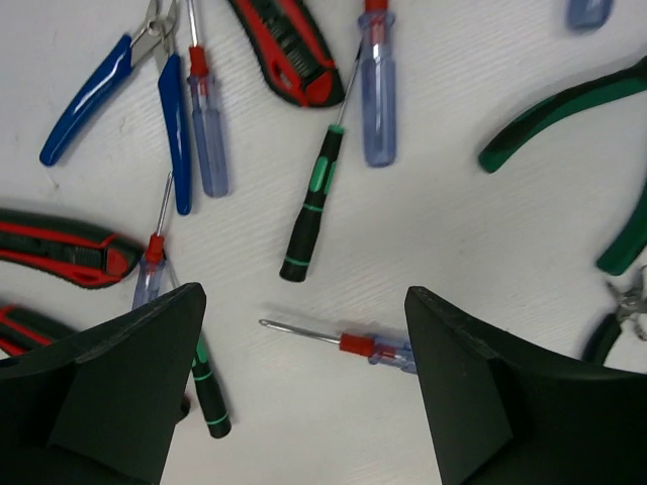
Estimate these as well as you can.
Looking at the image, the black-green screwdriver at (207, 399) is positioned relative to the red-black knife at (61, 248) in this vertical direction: down.
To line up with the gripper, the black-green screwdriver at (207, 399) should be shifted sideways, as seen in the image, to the right.
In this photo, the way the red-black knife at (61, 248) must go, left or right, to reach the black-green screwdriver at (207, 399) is right.
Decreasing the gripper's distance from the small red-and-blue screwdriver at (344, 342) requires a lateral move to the right.
